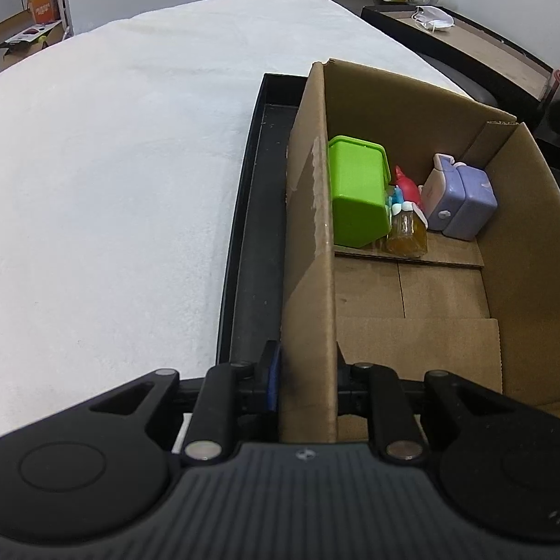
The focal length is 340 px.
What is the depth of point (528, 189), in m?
0.191
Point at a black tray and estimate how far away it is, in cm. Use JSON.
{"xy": [252, 287], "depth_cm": 21.0}
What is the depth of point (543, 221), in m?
0.176
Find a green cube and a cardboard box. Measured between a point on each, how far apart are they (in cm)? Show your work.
Green cube: at (358, 165), depth ≈ 19.5 cm
Cardboard box: at (519, 325), depth ≈ 19.2 cm
Offset across the image ≈ 14.8 cm
Depth offset = 19.5 − 19.2 = 0.3 cm
Total distance = √(offset across the image² + depth offset²) = √(14.8² + 0.3²) = 14.8 cm
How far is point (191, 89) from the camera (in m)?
0.302
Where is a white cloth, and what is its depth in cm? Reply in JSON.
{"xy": [83, 252], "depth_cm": 20.5}
